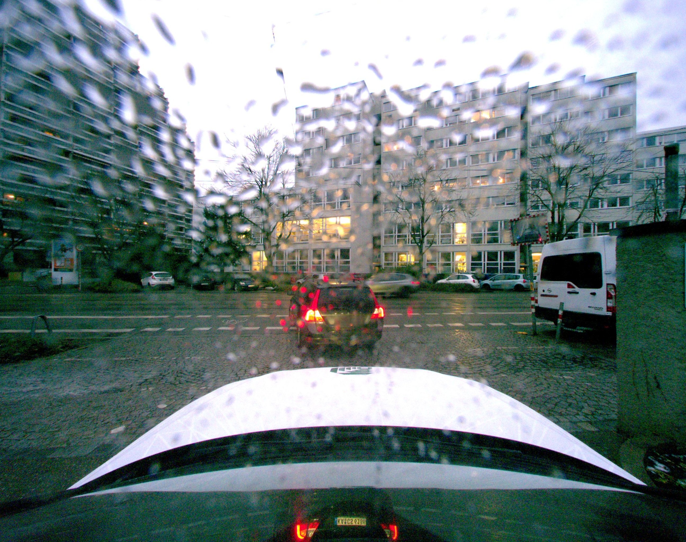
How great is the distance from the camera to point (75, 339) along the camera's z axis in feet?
20.4

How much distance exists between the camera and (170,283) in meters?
20.6

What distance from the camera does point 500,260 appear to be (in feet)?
103

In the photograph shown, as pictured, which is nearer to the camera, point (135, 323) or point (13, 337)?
point (13, 337)

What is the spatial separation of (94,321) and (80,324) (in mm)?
563

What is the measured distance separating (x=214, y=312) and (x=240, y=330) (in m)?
3.03

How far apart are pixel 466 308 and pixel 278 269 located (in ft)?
88.4

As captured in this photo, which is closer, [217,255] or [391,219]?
[217,255]

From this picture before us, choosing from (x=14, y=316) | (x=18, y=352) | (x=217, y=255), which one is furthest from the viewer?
(x=217, y=255)

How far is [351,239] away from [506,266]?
19225 mm

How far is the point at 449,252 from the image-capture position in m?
33.7

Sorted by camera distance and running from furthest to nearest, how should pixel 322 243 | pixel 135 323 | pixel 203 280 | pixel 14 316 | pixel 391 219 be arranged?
pixel 391 219 > pixel 322 243 > pixel 203 280 > pixel 14 316 > pixel 135 323

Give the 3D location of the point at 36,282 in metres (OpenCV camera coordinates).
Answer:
(-32.70, 1.35, 26.93)

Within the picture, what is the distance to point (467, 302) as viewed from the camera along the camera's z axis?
13335 mm

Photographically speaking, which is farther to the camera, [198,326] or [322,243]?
[322,243]

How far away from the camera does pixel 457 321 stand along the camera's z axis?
8.41m

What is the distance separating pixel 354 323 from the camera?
16.9 feet

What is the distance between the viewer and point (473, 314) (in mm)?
9584

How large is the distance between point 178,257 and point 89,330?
24136 mm

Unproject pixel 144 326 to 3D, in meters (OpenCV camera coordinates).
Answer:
(-6.20, 1.71, 7.84)

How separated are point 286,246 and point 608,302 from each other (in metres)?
32.1

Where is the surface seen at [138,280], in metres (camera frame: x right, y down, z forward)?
(-20.73, 1.06, 25.46)

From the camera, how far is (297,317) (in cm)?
493
